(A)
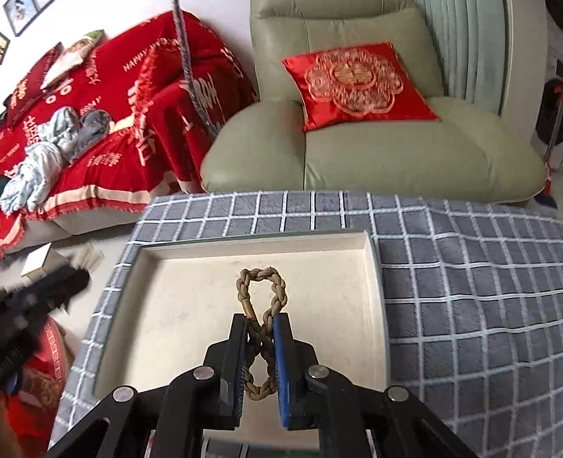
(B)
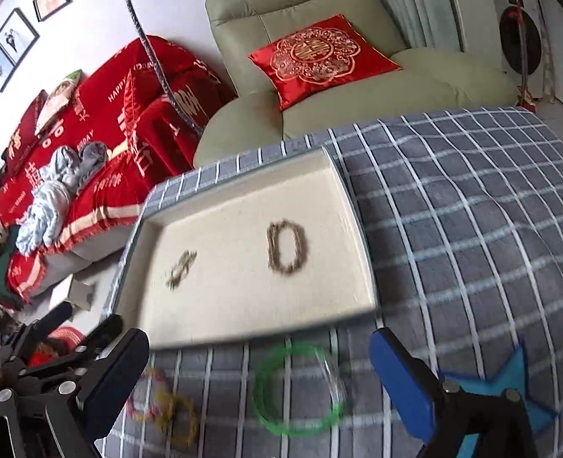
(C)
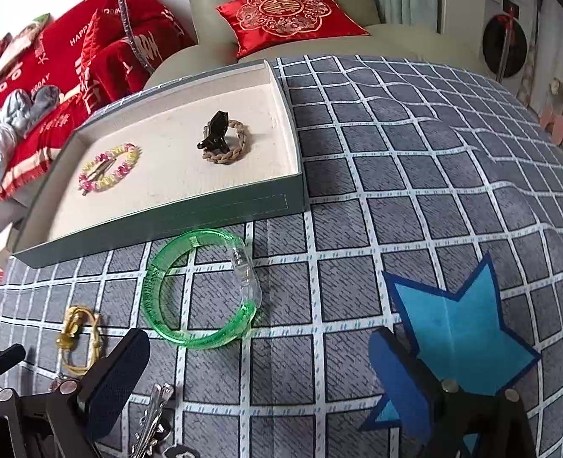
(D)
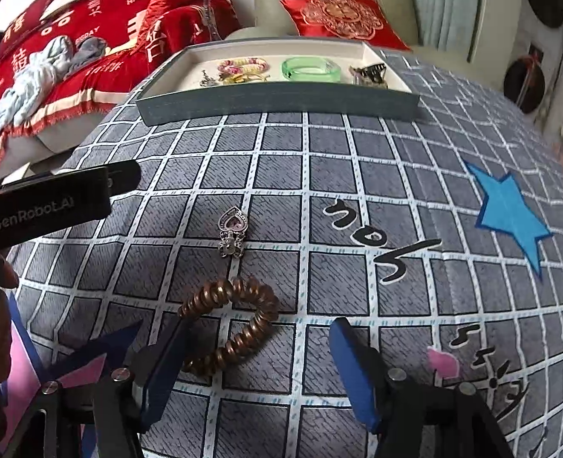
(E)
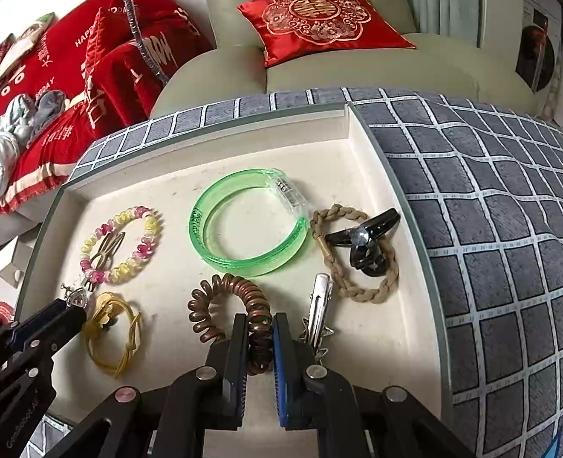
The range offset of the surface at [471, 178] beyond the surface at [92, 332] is 32 mm.
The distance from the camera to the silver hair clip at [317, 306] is 127 mm.
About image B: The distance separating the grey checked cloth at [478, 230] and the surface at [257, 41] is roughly 1076 mm.
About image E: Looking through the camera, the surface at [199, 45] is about 1016 mm away.
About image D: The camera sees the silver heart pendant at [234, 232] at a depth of 158 mm.
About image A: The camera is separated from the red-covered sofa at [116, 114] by 1163 mm.
